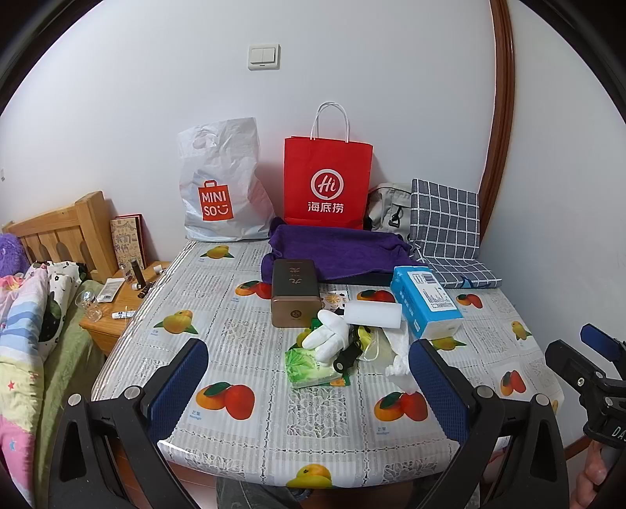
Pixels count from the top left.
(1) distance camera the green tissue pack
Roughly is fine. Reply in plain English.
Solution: From the lens, the green tissue pack is about 31 cm away.
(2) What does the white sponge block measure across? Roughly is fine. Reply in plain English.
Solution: The white sponge block measures 3 cm across.
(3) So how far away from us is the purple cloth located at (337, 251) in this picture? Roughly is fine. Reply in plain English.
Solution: The camera sees the purple cloth located at (337, 251) at a depth of 62 cm.
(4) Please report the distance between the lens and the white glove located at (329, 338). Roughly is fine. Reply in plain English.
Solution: The photo places the white glove located at (329, 338) at a depth of 33 cm.
